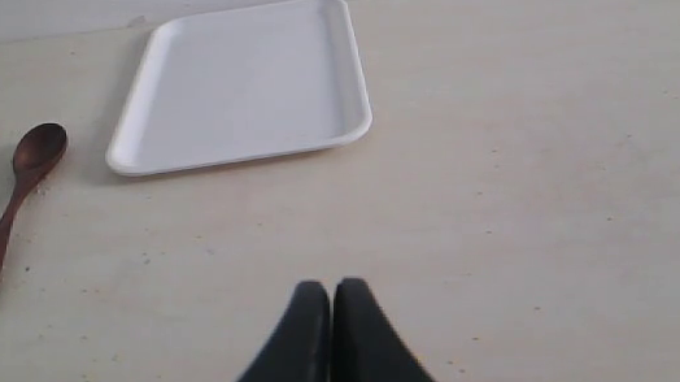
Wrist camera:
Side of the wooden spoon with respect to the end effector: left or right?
left
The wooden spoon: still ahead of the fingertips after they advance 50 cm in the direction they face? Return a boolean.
false
